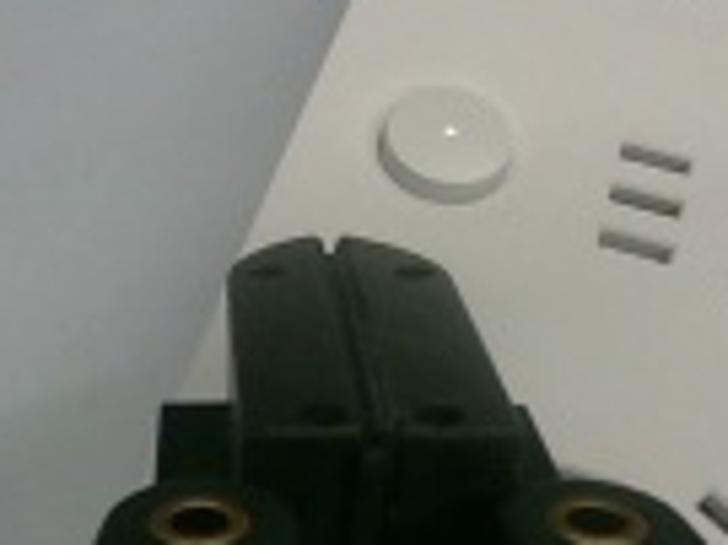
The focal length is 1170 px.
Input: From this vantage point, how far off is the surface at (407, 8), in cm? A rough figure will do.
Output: It's roughly 15 cm from the lens.
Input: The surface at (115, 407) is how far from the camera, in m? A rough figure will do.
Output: Approximately 0.15 m.
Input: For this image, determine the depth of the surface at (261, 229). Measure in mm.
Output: About 125 mm from the camera.
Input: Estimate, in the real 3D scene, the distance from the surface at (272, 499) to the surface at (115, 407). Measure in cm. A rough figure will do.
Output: Approximately 8 cm.
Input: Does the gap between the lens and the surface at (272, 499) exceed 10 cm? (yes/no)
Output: no
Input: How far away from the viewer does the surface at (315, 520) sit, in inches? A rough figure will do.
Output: About 3 in.
